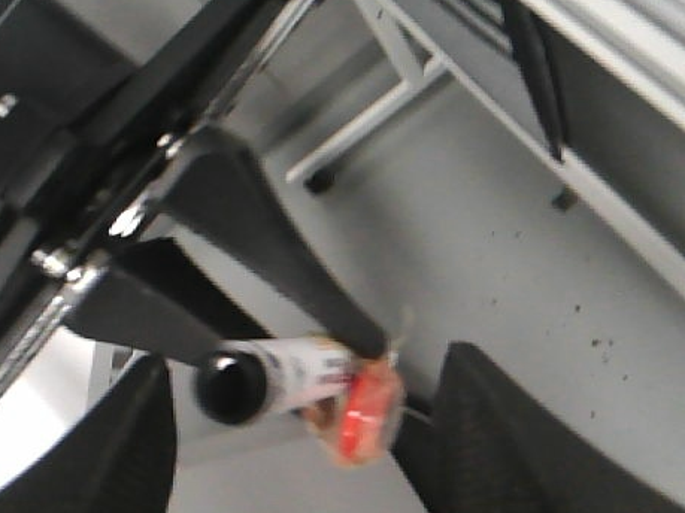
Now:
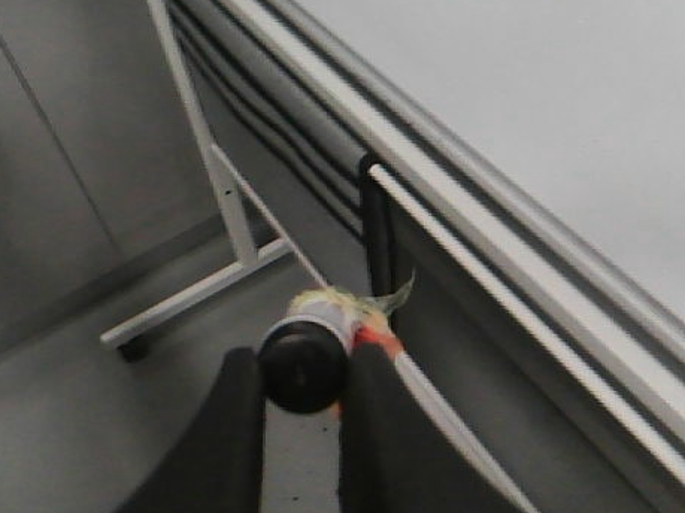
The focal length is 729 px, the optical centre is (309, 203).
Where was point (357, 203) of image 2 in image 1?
[500, 20]
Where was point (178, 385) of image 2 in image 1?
[365, 211]
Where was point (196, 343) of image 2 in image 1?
[377, 168]
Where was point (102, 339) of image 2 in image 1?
[287, 177]
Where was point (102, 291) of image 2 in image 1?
[278, 133]
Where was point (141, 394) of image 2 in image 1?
[332, 223]
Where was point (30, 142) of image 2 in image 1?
[176, 5]
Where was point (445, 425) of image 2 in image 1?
[634, 232]
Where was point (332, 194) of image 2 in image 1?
[472, 12]
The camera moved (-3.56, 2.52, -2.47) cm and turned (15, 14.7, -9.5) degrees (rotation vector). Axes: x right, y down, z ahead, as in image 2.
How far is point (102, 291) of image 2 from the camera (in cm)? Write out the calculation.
Same point in image 1: (278, 133)
Lens distortion: small
With the camera's turn undone = (278, 133) rotated by (-15, -14.7, 9.5) degrees = (79, 306)
Shift in x = 79 - 102 = -23 px
Pixels from centre = 79 - 309 = -230 px
Depth = (focal length · move right - pixels from centre · move ahead) / shift = (729 · (-3.56) - (-230) · (-2.47)) / (-23) = (-2595.24 - 568.1) / (-23) = -3163.34 / (-23) = 137.5 cm
